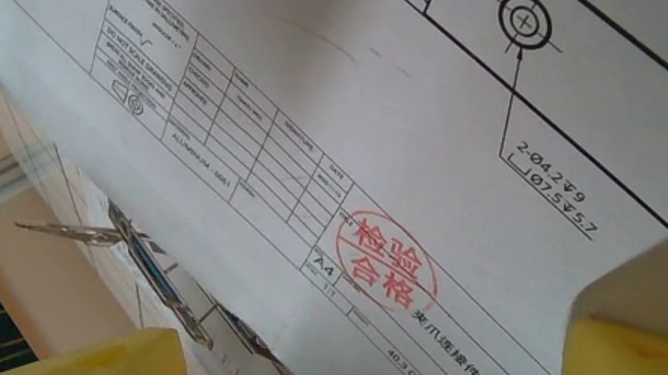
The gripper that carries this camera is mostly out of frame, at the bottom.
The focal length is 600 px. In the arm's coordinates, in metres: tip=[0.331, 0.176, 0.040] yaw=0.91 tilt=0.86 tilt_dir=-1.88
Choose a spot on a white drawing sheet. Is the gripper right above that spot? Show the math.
White drawing sheet: at (329, 71)
Where the gripper would land: (462, 276)
Gap right in the image ≈ -0.031 m
Gap up in the image ≈ 0.029 m
Image right, in the arm's axes = (cos(yaw), sin(yaw)) = (cos(0.91), sin(0.91)) = (0.614, 0.790)
Image up, in the arm's axes = (-sin(yaw), cos(yaw)) = (-0.790, 0.614)
Move = gap right × image right + gap up × image up = -0.031 × (0.614, 0.790) + 0.029 × (-0.790, 0.614) = (-0.042, -0.007) m
New position = tip + move = (0.331, 0.176) + (-0.042, -0.007) = (0.289, 0.169) m
Length of the move = √((-0.042)² + (-0.007)²) = 0.043 m
Lined up (within 0.02 m)? 0.043 ≥ 0.02, so no
